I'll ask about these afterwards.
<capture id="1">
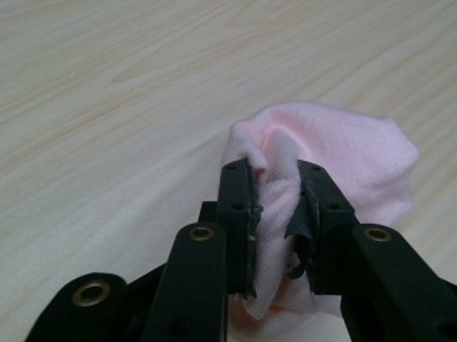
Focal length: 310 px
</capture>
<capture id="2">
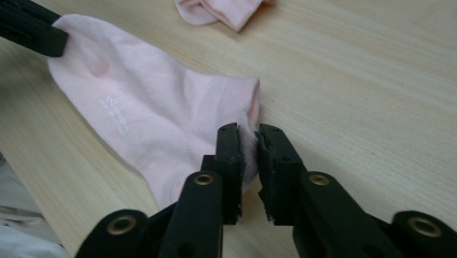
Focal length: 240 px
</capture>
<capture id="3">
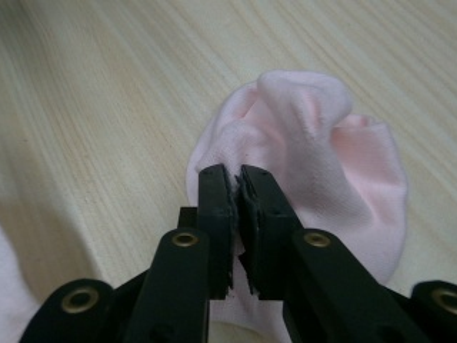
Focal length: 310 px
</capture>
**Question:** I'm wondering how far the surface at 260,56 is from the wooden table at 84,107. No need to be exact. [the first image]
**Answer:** 10 cm

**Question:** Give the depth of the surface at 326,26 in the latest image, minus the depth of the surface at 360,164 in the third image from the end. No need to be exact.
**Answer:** 6 cm

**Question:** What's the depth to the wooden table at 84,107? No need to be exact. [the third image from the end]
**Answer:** 16 cm

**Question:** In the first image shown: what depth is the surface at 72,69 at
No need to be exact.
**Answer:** 17 cm

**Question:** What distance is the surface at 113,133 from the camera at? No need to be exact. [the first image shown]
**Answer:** 15 cm

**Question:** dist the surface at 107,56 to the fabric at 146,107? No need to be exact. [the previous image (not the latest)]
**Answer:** 5 cm

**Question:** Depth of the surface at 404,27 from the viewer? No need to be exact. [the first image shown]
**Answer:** 20 cm

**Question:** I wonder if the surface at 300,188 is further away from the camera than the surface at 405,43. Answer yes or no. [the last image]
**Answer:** no

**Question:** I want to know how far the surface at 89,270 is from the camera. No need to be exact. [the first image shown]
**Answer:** 13 cm

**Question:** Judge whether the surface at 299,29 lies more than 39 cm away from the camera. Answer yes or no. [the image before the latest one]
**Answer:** no

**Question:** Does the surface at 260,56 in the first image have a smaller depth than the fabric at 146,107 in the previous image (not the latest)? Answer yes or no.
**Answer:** no

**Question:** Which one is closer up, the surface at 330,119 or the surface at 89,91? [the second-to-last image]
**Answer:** the surface at 330,119

